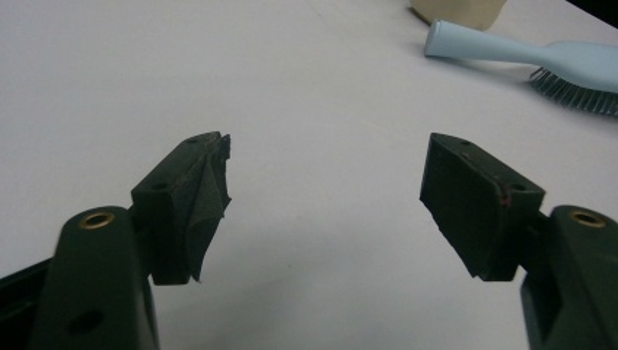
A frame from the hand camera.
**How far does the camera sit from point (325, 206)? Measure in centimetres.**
Roughly 15.9 cm.

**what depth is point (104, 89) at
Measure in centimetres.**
Roughly 18.0 cm.

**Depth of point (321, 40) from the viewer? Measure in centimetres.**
Roughly 27.6 cm.

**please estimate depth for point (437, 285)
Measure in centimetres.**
Roughly 14.3 cm.

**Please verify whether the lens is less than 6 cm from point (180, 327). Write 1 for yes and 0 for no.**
0

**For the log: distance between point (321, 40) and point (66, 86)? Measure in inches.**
Roughly 7.5 in.

